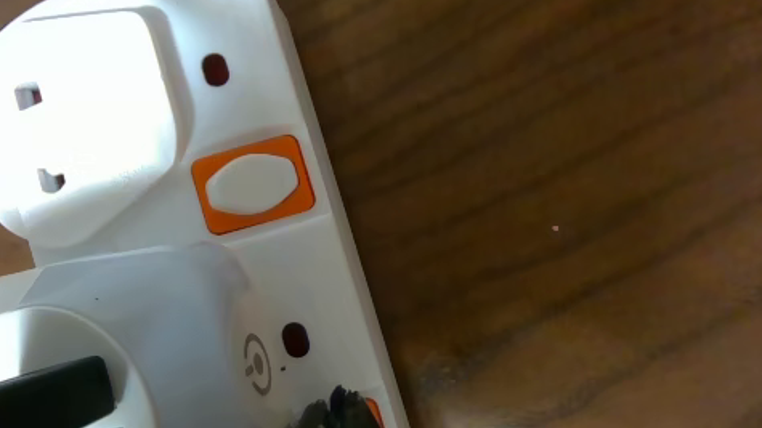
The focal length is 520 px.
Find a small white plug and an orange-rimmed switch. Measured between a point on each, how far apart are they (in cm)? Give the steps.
Small white plug: pixel (66, 100), depth: about 10.4 cm
Orange-rimmed switch: pixel (252, 180), depth: about 10.2 cm
Difference across the image: about 4.1 cm
Depth difference = 10.4 - 10.2 = 0.2 cm
Straight-line distance = sqrt(difference across the image^2 + depth difference^2) = sqrt(4.1^2 + 0.2^2) = 4.1 cm
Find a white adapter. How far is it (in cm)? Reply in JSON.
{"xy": [148, 146], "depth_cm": 10.1}
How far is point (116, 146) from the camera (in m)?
0.10
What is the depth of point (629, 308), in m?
0.11
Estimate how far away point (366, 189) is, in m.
0.12
